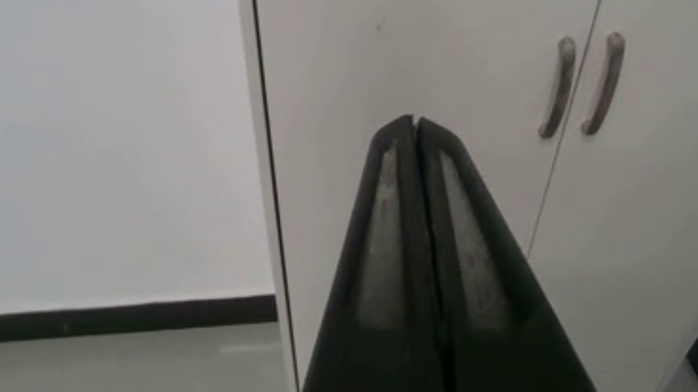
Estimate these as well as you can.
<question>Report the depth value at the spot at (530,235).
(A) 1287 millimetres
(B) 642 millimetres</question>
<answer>(B)</answer>
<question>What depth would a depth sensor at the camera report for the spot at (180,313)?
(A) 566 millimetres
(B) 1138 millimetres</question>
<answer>(B)</answer>
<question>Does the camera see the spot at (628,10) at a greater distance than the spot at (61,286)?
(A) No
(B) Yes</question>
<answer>(A)</answer>
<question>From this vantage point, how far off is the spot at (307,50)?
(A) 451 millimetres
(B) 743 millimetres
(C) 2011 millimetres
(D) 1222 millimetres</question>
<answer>(A)</answer>
